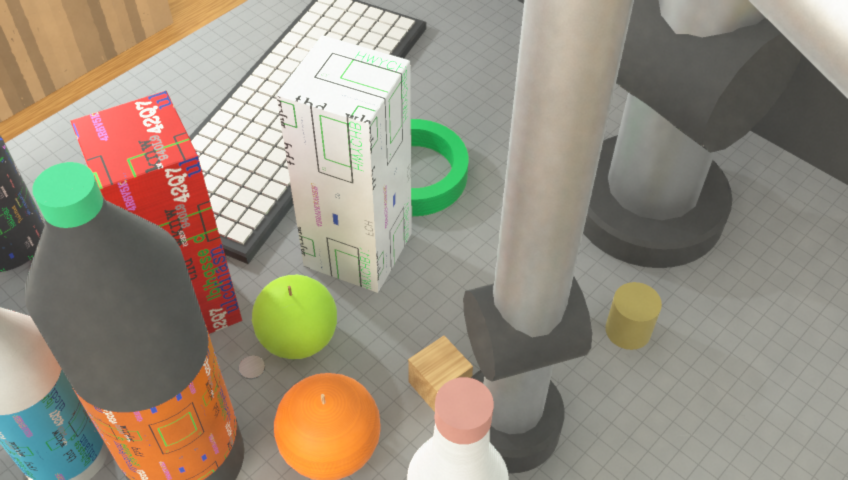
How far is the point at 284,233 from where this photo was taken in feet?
2.75

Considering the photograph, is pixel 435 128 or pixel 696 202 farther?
pixel 435 128

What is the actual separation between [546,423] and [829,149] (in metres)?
0.41

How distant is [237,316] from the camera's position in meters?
0.77

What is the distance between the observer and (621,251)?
0.81 meters

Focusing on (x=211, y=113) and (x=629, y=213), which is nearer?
(x=629, y=213)

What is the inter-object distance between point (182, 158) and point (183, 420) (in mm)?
172

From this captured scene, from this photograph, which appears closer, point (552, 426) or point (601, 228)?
point (552, 426)

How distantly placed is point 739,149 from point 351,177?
425mm

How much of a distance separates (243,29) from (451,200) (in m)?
0.34

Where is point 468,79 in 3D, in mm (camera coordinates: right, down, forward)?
(46, -168, 967)

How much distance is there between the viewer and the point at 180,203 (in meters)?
0.65

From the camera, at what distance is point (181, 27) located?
2351mm

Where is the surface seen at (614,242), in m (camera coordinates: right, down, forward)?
(0.166, 0.002, 0.805)

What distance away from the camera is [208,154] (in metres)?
0.88

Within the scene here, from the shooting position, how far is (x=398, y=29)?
3.249 ft

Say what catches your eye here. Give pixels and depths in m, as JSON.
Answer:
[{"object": "bottle", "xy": [129, 334], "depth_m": 0.497}, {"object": "box", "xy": [162, 190], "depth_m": 0.629}]

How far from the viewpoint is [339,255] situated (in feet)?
2.55
